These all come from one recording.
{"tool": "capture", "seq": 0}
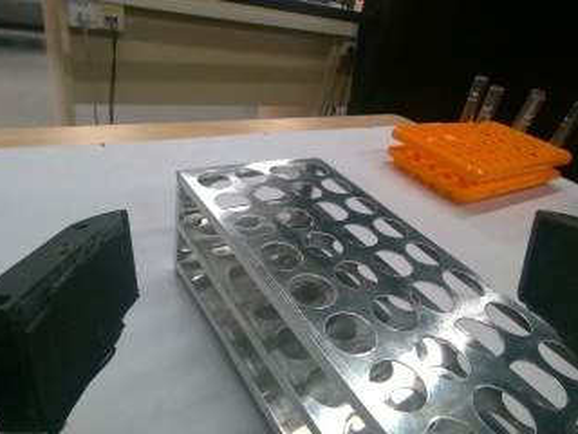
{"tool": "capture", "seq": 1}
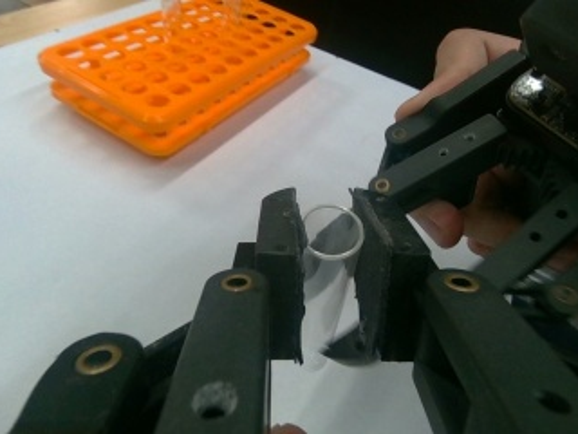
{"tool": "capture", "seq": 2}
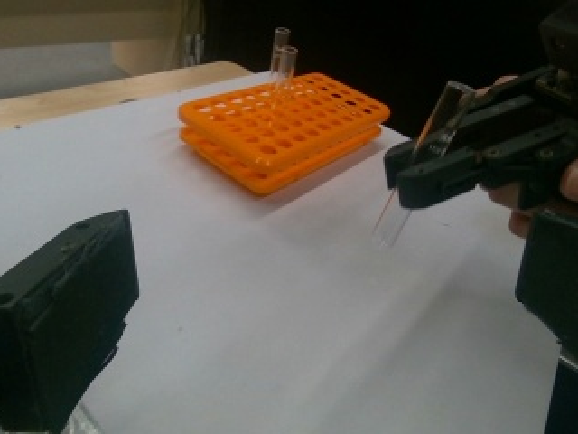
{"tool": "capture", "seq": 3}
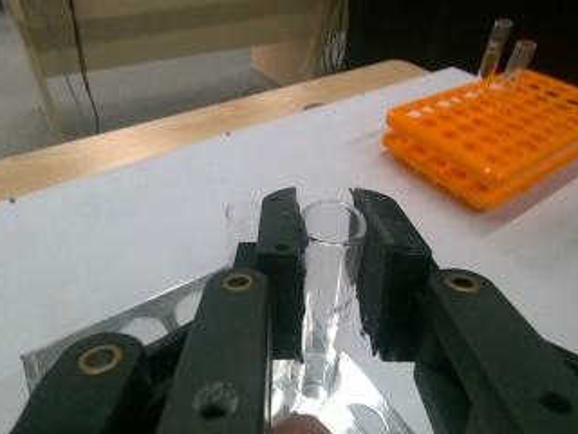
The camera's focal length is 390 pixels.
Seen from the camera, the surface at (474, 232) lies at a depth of thirty-two centimetres.
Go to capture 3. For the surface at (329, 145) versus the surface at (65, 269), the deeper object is the surface at (329, 145).
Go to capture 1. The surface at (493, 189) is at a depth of seventeen centimetres.
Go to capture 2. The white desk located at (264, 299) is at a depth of twenty-eight centimetres.
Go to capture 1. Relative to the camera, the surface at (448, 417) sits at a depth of seven centimetres.
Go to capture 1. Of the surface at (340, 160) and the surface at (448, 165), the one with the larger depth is the surface at (340, 160).
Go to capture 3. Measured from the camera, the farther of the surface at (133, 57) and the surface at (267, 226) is the surface at (133, 57).
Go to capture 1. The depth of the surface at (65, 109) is thirty-three centimetres.
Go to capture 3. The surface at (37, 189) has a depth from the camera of thirty-five centimetres.
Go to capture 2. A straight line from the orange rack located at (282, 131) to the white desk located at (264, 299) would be eighteen centimetres long.
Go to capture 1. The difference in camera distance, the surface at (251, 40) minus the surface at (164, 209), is nine centimetres.
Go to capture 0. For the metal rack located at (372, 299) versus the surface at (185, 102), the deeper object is the surface at (185, 102).
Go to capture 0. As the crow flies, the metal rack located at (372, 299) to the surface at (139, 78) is one hundred fifty-eight centimetres.
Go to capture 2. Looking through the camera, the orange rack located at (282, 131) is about thirty-nine centimetres away.
